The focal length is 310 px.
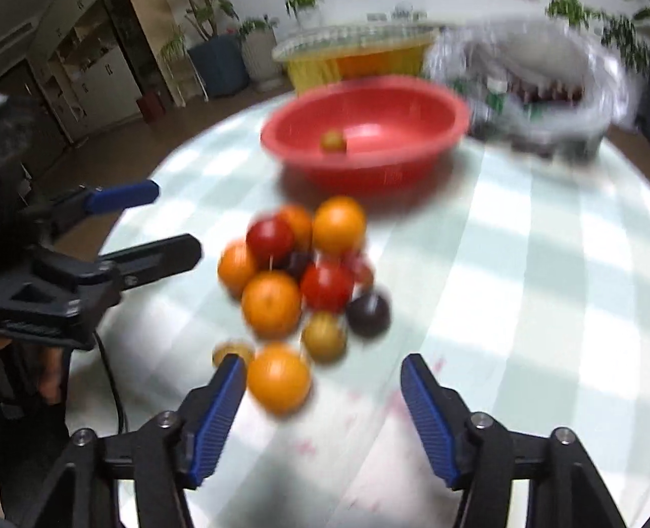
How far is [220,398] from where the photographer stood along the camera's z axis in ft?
0.278

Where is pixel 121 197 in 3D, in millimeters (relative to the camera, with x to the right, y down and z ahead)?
(-145, -50, 184)

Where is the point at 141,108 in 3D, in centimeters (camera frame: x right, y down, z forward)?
(-181.2, -157.7, 241.6)

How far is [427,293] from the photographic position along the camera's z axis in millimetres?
192

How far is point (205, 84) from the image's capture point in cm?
218.5

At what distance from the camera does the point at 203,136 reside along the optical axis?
18.34 inches

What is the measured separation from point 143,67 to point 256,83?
146.3cm

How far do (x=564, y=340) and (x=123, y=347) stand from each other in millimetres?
327

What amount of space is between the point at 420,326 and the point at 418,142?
0.693 feet

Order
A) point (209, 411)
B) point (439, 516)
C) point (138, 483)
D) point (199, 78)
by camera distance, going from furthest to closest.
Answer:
point (199, 78), point (439, 516), point (209, 411), point (138, 483)

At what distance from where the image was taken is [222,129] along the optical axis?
464 mm

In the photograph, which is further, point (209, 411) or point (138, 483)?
point (209, 411)

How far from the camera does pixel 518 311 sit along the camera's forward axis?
16.9 centimetres

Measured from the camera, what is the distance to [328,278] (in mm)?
184

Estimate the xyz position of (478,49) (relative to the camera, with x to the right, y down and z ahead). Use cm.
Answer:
(20.1, -28.5, 29.7)

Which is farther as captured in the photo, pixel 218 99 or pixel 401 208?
pixel 218 99

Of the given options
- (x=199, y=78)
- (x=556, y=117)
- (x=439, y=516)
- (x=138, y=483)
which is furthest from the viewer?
(x=199, y=78)

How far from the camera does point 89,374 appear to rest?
0.201 meters

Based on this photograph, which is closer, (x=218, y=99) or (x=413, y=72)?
(x=413, y=72)

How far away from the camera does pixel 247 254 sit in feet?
0.654

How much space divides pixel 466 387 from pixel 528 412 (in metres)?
0.041

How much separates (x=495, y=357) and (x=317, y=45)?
1.745 ft

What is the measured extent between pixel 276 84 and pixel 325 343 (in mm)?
2417
